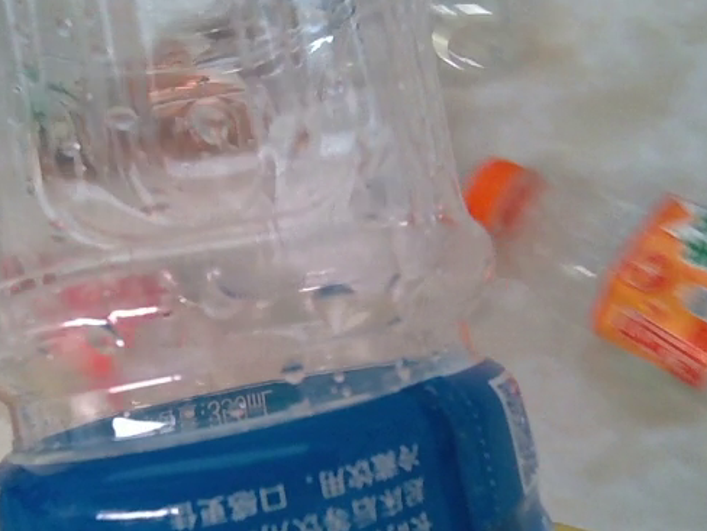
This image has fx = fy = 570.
Seen from the camera, which direction should I sweep my arm to get from the orange-label bottle at pixel x=685, y=289 over to the orange cap at pixel x=500, y=195: left or right?
left
Which of the orange cap at pixel x=500, y=195 or the orange-label bottle at pixel x=685, y=289 could be slid right, as the camera sees it, without getting any closer to the other?
the orange-label bottle
If the image were displayed upside down on a monitor, which of the orange-label bottle at pixel x=685, y=289 or the orange cap at pixel x=500, y=195 would a viewer see further up the screen?
the orange-label bottle
